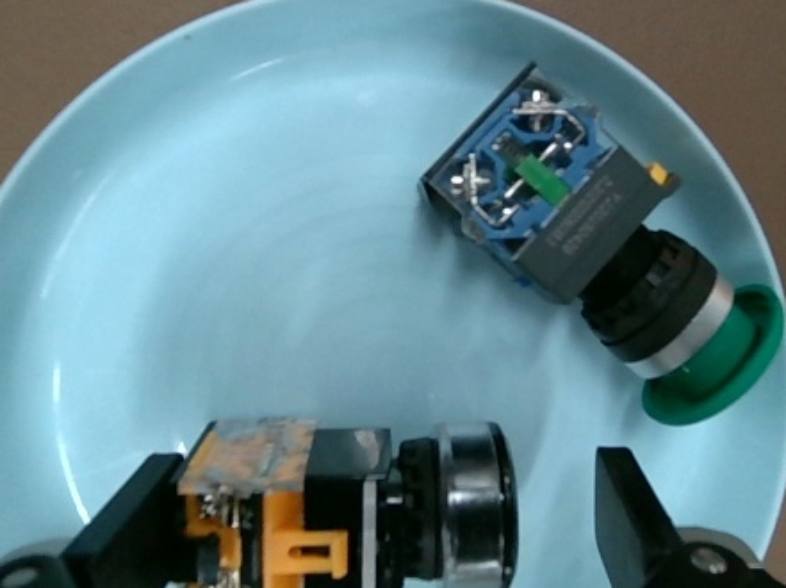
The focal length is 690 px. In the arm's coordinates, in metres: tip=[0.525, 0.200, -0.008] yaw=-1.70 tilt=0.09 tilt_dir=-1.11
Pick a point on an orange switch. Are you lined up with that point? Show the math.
Orange switch: pixel (335, 526)
Where the gripper would land: (395, 464)
Gap right in the picture ≈ -0.011 m
Gap up in the picture ≈ 0.003 m
Picture right, in the arm's axes = (cos(yaw), sin(yaw)) = (cos(-1.70), sin(-1.70)) = (-0.129, -0.992)
Picture up, in the arm's axes = (-sin(yaw), cos(yaw)) = (0.992, -0.129)
Move = gap right × picture right + gap up × picture up = -0.011 × (-0.129, -0.992) + 0.003 × (0.992, -0.129) = (0.004, 0.011) m
Goal = tip + move = (0.525, 0.200) + (0.004, 0.011) = (0.529, 0.211) m
Length of the move = √(0.004² + 0.011²) = 0.012 m
Lined up (within 0.02 m)? 0.012 < 0.02, so yes
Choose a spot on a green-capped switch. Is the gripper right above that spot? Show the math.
Green-capped switch: pixel (603, 239)
Where the gripper would land: (395, 464)
Gap right in the picture ≈ 0.043 m
Gap up in the picture ≈ 0.055 m
Picture right, in the arm's axes = (cos(yaw), sin(yaw)) = (cos(-1.70), sin(-1.70)) = (-0.129, -0.992)
Picture up, in the arm's axes = (-sin(yaw), cos(yaw)) = (0.992, -0.129)
Move = gap right × picture right + gap up × picture up = 0.043 × (-0.129, -0.992) + 0.055 × (0.992, -0.129) = (0.049, -0.050) m
Goal = tip + move = (0.525, 0.200) + (0.049, -0.050) = (0.574, 0.150) m
Length of the move = √(0.049² + (-0.050)²) = 0.070 m
Lined up (within 0.02 m)? 0.070 ≥ 0.02, so no
